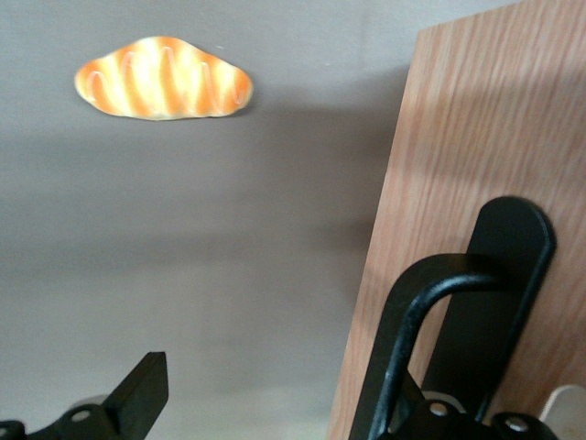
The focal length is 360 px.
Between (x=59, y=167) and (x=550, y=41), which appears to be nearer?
(x=550, y=41)

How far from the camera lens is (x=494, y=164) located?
13.5cm

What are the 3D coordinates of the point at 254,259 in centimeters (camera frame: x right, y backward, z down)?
(-4.5, -38.5, 3.7)

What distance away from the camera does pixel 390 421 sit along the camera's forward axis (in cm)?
12.5

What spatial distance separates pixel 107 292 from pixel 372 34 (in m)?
0.365

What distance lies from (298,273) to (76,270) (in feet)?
0.749

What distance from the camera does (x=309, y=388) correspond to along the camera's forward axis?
1.539ft

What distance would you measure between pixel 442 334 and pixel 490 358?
0.024 m

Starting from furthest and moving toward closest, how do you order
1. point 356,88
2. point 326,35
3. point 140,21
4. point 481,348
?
point 356,88 → point 326,35 → point 140,21 → point 481,348

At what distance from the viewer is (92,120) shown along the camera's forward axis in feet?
1.012

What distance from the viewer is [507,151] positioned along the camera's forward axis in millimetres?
130

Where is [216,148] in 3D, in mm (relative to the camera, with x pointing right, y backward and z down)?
(-75, -336, -73)

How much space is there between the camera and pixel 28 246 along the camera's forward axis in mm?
338

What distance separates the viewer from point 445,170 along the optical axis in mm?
162

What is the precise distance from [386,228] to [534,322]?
0.099 m

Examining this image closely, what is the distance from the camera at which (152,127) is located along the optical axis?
319 mm

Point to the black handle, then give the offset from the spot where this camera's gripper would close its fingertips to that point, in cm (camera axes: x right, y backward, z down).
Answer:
[401,316], offset (4.8, 4.2, -2.1)

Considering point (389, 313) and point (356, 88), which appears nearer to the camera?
point (389, 313)
